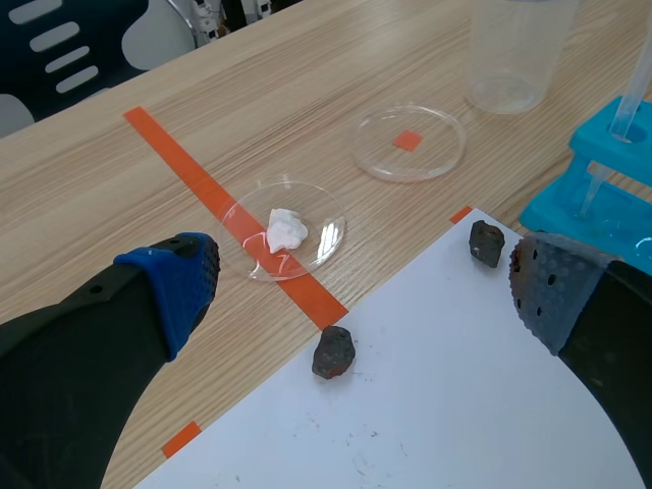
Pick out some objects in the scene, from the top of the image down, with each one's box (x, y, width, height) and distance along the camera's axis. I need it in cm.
clear plastic cup: [467, 0, 115, 114], 28.9 cm
black plastic chair: [0, 0, 149, 121], 90.3 cm
clear petri dish: [354, 103, 113, 79], 32.4 cm
clear petri dish: [217, 175, 128, 106], 28.1 cm
white crumpled lump: [266, 209, 43, 45], 26.2 cm
white paper sheet: [138, 210, 506, 279], 20.4 cm
dark rock: [469, 220, 36, 48], 23.4 cm
dark rock: [312, 326, 44, 53], 20.1 cm

